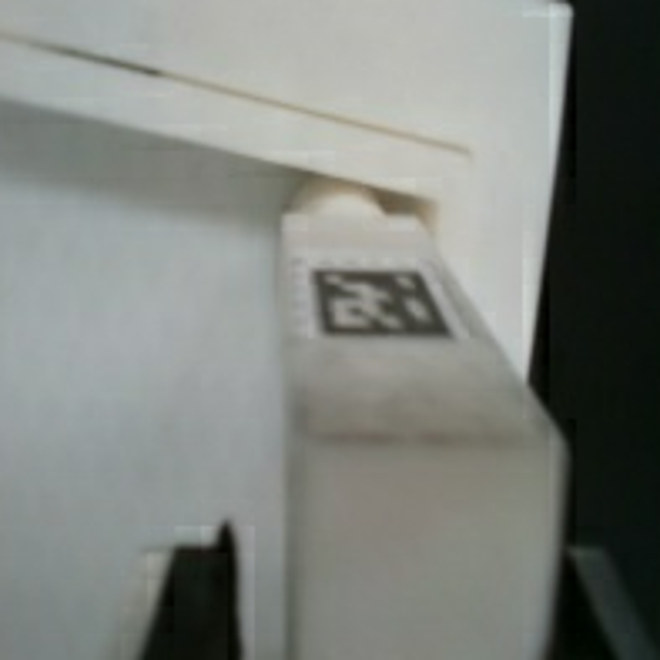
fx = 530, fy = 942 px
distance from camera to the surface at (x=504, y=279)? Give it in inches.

5.1 inches

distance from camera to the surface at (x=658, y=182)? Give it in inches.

6.1 inches

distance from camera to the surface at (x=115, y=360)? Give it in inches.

5.8 inches

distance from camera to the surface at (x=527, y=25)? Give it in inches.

4.7 inches

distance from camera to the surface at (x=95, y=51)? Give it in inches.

4.4 inches

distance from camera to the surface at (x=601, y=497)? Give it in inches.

6.8 inches

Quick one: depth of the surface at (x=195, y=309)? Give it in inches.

5.8 inches

